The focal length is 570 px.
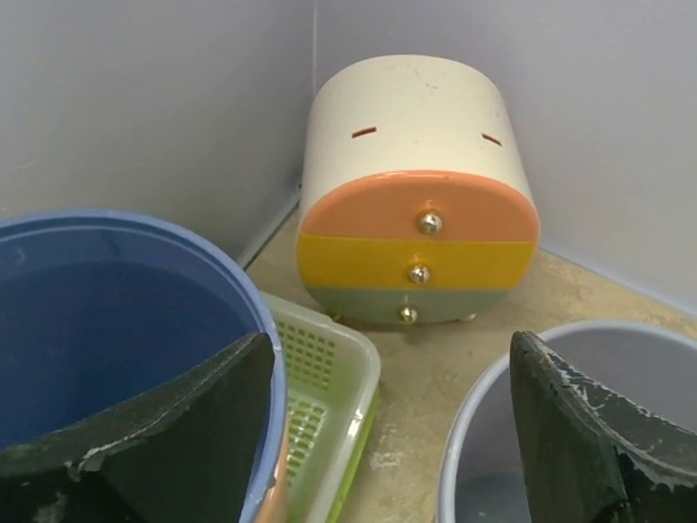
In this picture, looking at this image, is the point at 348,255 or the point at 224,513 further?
the point at 348,255

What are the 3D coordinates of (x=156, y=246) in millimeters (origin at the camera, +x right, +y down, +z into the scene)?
(-115, -9, 359)

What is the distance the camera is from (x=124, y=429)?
0.288 feet

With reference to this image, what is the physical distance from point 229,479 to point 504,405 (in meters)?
0.296

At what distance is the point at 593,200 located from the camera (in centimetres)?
64.9

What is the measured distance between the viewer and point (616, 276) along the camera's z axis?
27.58 inches

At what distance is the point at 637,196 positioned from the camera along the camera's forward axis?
0.614m

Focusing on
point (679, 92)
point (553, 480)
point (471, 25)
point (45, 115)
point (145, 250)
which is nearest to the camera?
point (553, 480)

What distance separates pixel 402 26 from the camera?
2.042 feet

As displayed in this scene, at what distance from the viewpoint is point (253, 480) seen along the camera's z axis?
270 millimetres

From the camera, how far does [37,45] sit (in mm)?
392

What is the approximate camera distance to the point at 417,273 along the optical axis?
0.532 metres

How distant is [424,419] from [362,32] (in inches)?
17.42

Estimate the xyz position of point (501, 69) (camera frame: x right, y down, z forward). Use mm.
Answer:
(168, -210, 596)

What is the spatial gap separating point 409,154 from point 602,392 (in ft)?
1.238

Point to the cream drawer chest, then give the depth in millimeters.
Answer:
(419, 191), 460 millimeters

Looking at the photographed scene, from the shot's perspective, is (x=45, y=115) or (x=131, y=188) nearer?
(x=45, y=115)

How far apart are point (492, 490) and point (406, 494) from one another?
0.087 meters
